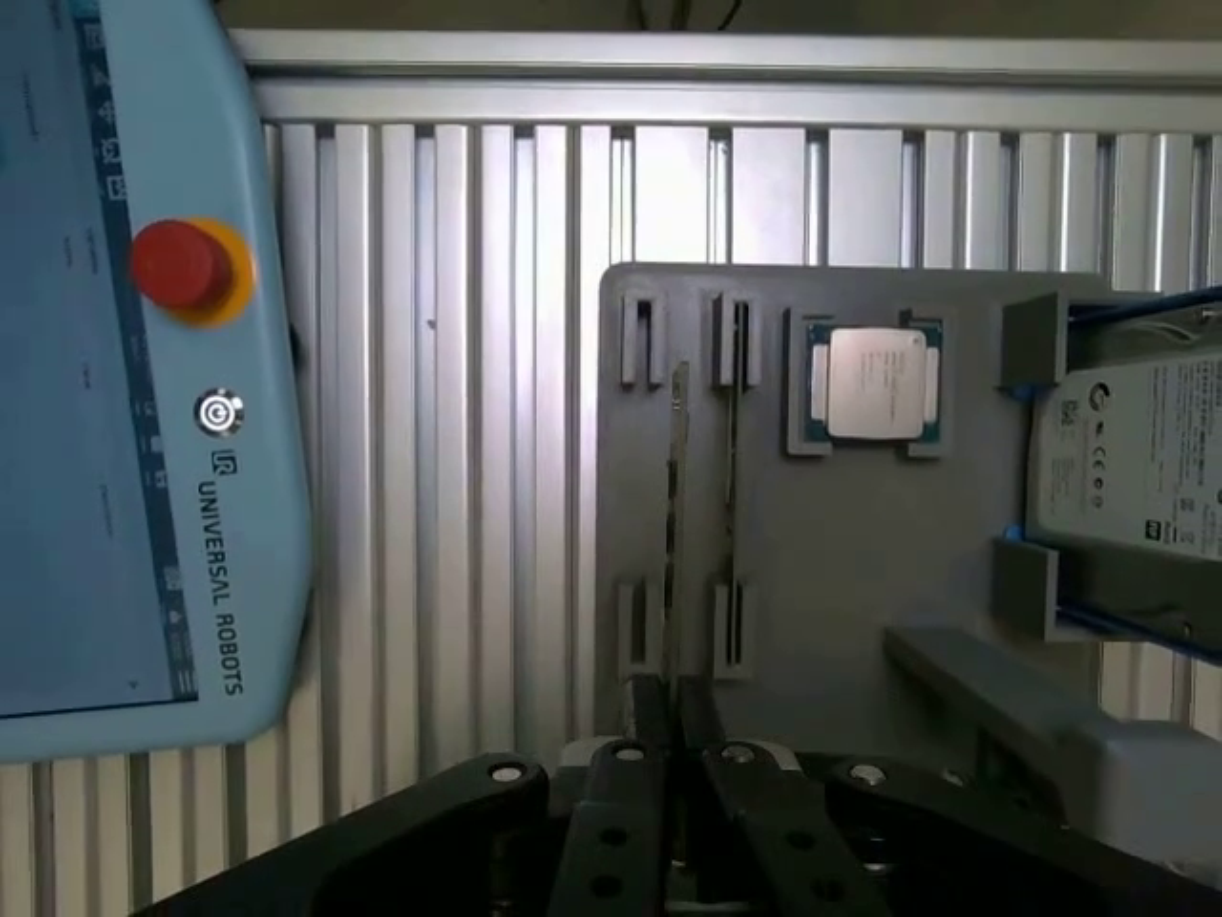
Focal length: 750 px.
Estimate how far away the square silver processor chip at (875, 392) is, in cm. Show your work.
Actual size: about 4.2 cm
Edge pixels: (875, 329), (875, 438)
Apparent size = 438 - 329 = 109 px
Distance from the camera = focal length * actual size / apparent size = 750 * 4.2 / 109 = 28.9 cm
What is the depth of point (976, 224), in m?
0.31
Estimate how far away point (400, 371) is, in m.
0.31
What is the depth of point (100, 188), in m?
0.26
